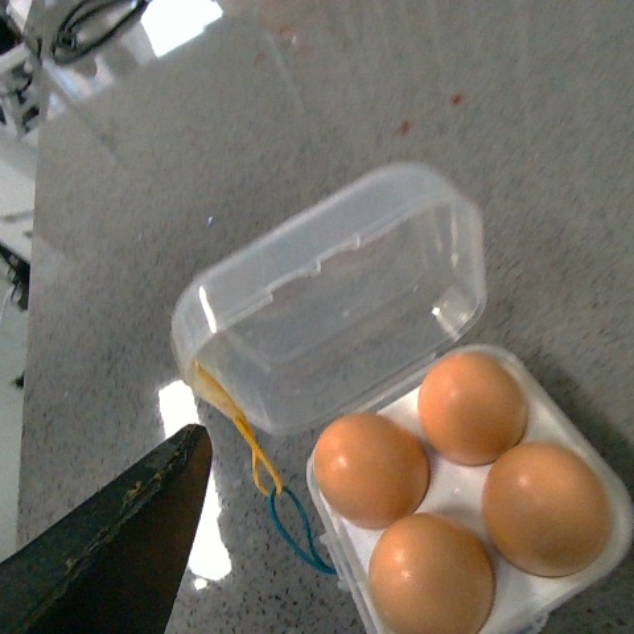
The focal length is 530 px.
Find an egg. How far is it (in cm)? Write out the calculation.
Pixel: (432, 580)
Opposite edges: (369, 573), (493, 573)
Size in pixels = 493 - 369 = 124 px
Actual size ≈ 4.1 cm
Depth = focal length × actual size / size in pixels = 530 × 4.1 / 124 = 17.5 cm
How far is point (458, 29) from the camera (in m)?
0.479
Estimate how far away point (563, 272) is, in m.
0.280
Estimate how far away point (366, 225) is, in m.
0.142
